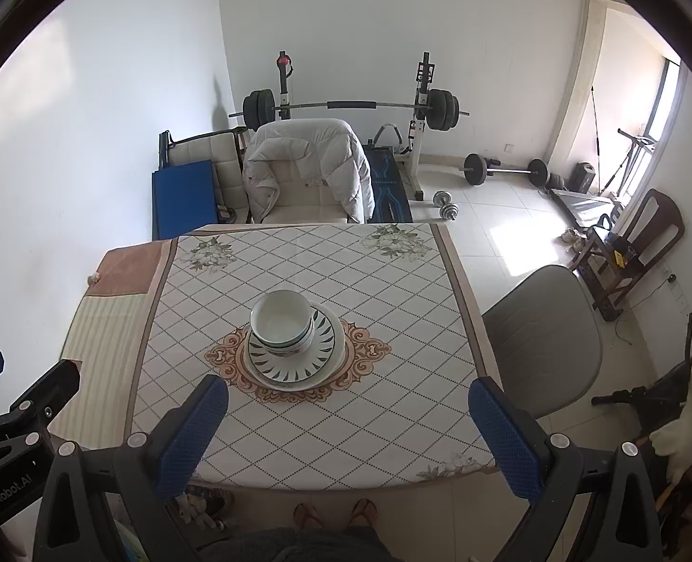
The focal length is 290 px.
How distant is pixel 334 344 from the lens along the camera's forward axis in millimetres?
561

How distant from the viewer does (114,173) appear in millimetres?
820

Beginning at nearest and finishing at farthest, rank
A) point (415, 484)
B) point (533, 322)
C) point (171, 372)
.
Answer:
point (415, 484) < point (171, 372) < point (533, 322)

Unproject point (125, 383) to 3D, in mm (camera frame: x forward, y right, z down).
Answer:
(534, -547, 245)

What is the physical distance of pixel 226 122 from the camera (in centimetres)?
190.8

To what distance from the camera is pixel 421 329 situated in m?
0.637

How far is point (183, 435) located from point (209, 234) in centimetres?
87.5

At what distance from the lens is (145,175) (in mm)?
1037

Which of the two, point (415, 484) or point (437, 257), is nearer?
point (415, 484)

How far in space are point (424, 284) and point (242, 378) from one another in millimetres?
487

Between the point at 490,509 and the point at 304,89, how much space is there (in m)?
2.918

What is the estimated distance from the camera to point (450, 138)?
7.585 feet

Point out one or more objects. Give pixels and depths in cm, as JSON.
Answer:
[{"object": "bowls", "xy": [281, 320], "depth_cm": 53.4}]

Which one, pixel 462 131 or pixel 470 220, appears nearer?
pixel 470 220

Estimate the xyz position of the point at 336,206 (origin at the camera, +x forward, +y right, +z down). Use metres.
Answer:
(1.380, -0.045, -0.361)

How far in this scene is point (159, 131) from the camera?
1.084 m

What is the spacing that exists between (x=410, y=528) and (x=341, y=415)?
33.76 inches

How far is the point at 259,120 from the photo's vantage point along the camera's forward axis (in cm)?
170.9
